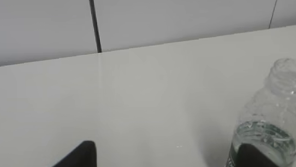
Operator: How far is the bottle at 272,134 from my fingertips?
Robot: 13.3 cm
